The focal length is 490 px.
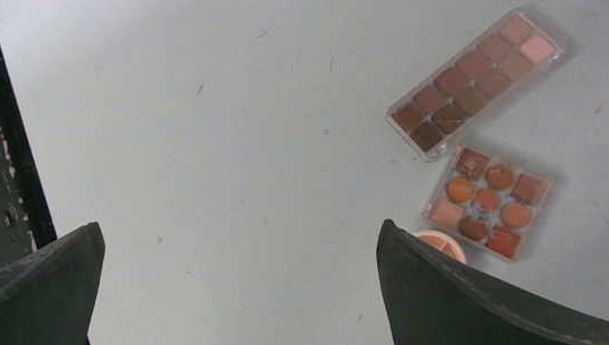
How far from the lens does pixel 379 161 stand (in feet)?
1.274

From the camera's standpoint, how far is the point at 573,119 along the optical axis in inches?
15.00

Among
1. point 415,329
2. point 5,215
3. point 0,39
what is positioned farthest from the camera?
point 0,39

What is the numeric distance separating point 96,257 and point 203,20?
0.339 m

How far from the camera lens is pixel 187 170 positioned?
403 mm

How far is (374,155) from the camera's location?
390 millimetres

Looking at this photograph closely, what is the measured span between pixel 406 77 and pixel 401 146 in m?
0.057

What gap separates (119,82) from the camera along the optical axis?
429mm

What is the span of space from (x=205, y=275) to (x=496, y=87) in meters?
0.266

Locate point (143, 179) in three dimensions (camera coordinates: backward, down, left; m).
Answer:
(-0.406, 0.006, 0.139)

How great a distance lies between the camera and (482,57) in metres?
0.396

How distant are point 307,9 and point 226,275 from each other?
234 millimetres

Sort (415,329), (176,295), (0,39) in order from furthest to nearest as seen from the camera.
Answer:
(0,39)
(176,295)
(415,329)

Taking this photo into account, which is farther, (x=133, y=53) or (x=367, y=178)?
(x=133, y=53)

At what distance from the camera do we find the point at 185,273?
384 mm

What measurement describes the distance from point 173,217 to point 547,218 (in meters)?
0.280

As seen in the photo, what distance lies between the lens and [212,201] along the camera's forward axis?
0.395m

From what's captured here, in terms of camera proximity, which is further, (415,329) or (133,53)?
(133,53)

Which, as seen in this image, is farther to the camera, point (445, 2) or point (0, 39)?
point (0, 39)

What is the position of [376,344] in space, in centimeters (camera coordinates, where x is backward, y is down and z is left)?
(-35.9, 12.4, -5.1)

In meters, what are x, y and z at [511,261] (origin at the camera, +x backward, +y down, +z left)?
(-0.359, 0.063, -0.142)

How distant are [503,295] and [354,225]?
0.284m

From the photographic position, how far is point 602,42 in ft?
1.286
